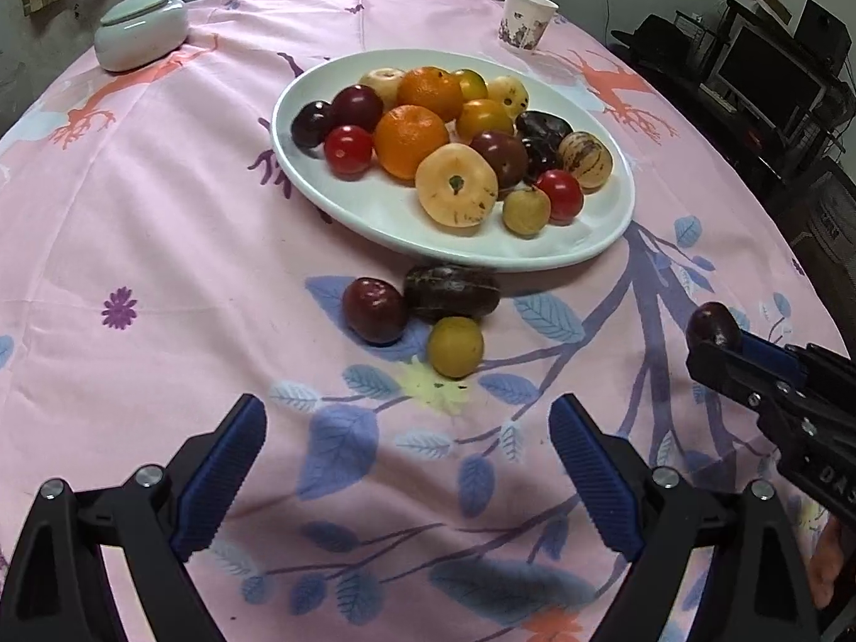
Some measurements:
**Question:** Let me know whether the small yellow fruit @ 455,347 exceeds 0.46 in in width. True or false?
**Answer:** True.

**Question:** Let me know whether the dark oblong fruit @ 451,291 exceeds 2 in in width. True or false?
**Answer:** False.

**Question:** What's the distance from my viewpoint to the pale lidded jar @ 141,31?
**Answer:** 308 mm.

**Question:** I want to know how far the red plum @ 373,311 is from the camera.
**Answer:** 166 mm.

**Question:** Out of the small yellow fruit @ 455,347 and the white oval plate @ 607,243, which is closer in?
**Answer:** The small yellow fruit.

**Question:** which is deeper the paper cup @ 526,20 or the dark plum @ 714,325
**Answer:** The paper cup.

